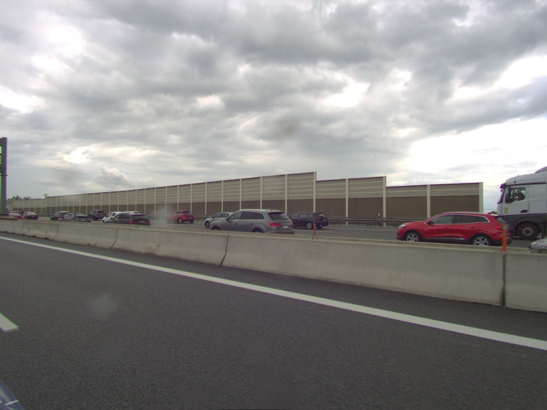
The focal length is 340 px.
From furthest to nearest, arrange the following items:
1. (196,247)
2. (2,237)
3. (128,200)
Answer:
1. (128,200)
2. (2,237)
3. (196,247)

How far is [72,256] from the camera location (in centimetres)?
1125

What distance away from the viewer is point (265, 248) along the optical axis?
820 centimetres

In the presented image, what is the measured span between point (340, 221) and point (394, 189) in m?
5.90

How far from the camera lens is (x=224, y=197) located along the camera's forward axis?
49.5 metres

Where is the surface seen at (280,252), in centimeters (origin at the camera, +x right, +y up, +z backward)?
(16, -106, -790)

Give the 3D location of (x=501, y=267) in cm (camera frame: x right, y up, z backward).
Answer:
(348, -93, -543)

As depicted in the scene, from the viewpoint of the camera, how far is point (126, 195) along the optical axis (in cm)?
7166

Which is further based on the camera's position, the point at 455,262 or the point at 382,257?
the point at 382,257

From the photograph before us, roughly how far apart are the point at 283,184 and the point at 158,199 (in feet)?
100

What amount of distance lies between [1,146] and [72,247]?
82.5ft

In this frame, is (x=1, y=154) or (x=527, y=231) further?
(x=1, y=154)

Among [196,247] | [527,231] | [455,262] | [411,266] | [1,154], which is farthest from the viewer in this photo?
[1,154]

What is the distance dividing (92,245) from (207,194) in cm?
3890

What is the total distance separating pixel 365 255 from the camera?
6717 mm

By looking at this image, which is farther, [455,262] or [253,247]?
[253,247]

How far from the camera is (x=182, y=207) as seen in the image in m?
56.6

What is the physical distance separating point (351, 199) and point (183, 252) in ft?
94.3

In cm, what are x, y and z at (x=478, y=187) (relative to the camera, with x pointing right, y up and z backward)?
(1709, 145, -2954)

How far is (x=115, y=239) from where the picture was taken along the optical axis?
1266cm

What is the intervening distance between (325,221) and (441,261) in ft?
72.5

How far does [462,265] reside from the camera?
5.75 meters

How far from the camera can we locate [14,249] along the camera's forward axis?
1345 cm
